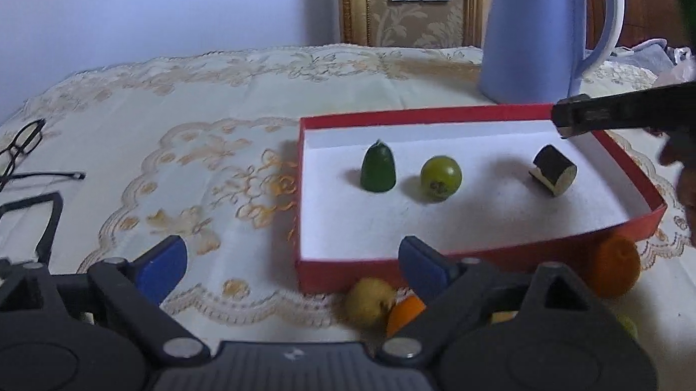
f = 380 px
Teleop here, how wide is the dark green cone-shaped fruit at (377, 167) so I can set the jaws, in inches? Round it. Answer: About 1 inch across.
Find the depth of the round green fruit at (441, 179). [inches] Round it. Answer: That's 11 inches.
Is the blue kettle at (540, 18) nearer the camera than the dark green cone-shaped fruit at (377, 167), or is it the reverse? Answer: That would be the dark green cone-shaped fruit.
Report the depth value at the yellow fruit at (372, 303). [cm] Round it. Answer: Maybe 19 centimeters.
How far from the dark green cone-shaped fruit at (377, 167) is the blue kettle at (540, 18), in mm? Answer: Somewhere around 288 millimeters.
